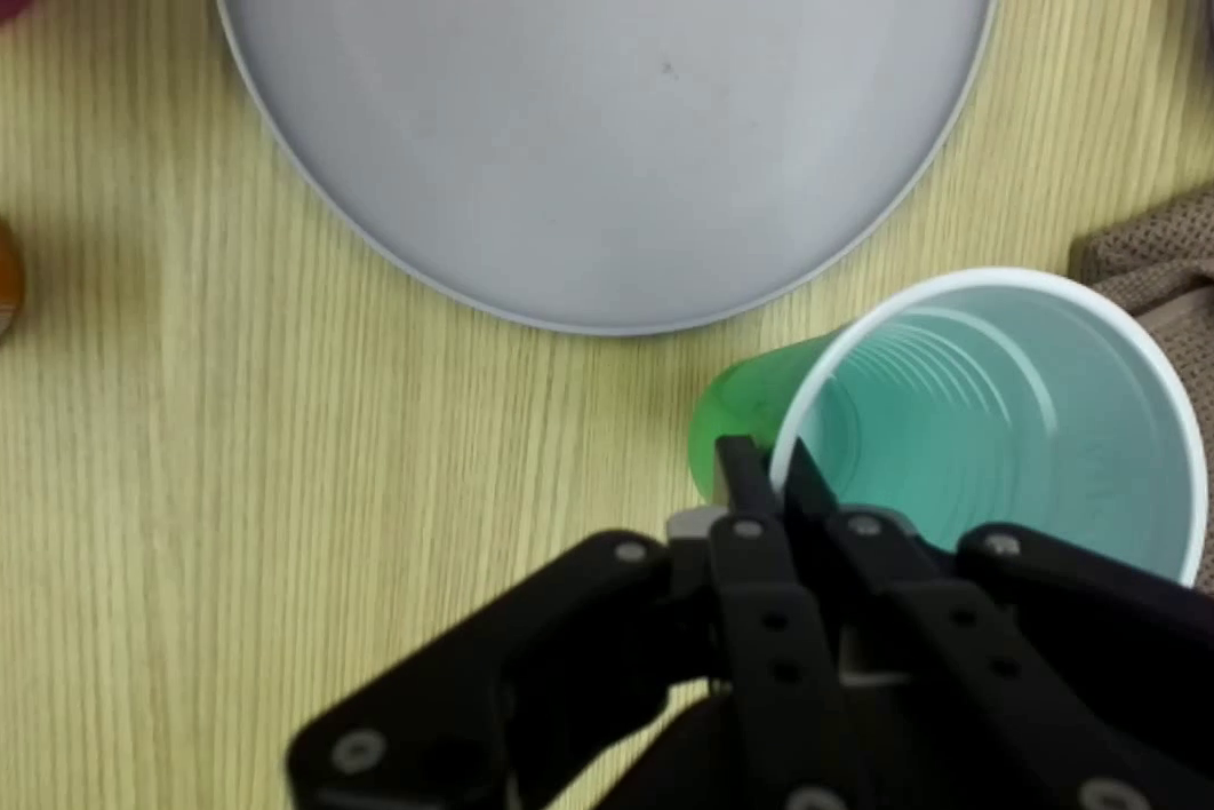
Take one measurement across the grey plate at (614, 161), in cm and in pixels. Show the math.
True size ≈ 22.3 cm
Edges: (300, 167), (924, 167)
Size in pixels = 924 - 300 = 624 px
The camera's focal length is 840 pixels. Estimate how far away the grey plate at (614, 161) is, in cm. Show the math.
Depth = focal length * true size / size in pixels = 840 * 22.3 / 624 = 30.0 cm
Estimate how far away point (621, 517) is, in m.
0.324
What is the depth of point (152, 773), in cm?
32.2
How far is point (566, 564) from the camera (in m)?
0.120
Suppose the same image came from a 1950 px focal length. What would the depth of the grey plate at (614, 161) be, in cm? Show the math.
Depth = focal length * true size / size in pixels = 1950 * 22.3 / 624 = 69.7 cm
